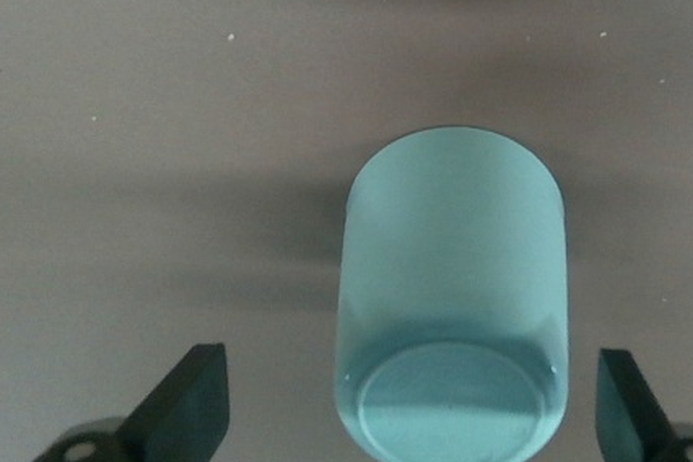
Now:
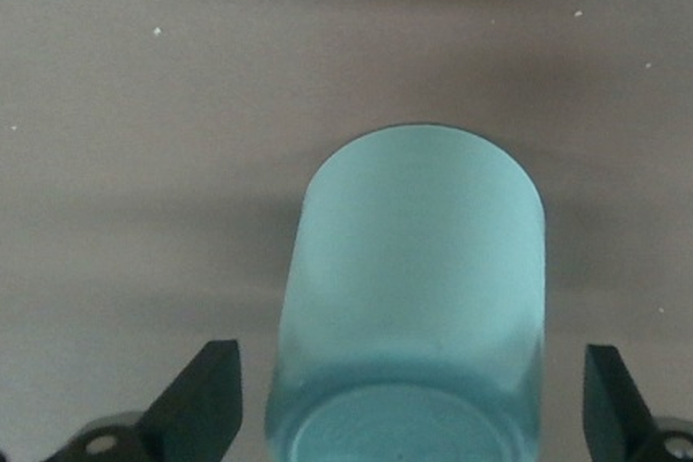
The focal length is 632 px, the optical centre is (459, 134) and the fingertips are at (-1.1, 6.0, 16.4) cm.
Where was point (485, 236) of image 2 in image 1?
[518, 227]
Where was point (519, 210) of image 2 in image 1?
[545, 207]
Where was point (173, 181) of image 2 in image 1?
[226, 169]
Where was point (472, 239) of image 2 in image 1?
[508, 230]
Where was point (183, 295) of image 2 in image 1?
[229, 271]
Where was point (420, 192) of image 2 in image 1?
[460, 188]
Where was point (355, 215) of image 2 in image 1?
[405, 205]
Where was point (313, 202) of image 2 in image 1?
[362, 195]
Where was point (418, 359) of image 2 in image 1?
[462, 328]
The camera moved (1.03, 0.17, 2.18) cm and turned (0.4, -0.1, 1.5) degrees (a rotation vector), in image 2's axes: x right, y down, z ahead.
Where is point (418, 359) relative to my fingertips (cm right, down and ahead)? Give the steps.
Match in image 1: (462, 328)
Lens distortion: small
Without the rotation = (462, 328) rotated by (-0.4, 0.1, -1.5) degrees = (468, 333)
Disparity in x = 468 − 418 = 50 px
Pixels from centre = 468 − 459 = 9 px
Depth = (focal length × move right − pixels from centre × move ahead) / disparity = (632 × 1.03 − 9 × 2.18) / 50 = (650.96 − 19.62) / 50 = 631.34 / 50 = 12.6 cm
Right of the camera = (x − centre x) × depth / focal length = (418 − 459) × 12.6 / 632 = -0.8 cm
Down from the camera = (y − centre y) × depth / focal length = (359 − 134) × 12.6 / 632 = 4.5 cm
From the fingertips = (right, down, depth) − fingertips = (-0.8, 4.5, 12.6) − (-1.1, 6.0, 16.4) = (0.3, -1.5, -3.8) cm
Would closing now pinch that exact spot? no
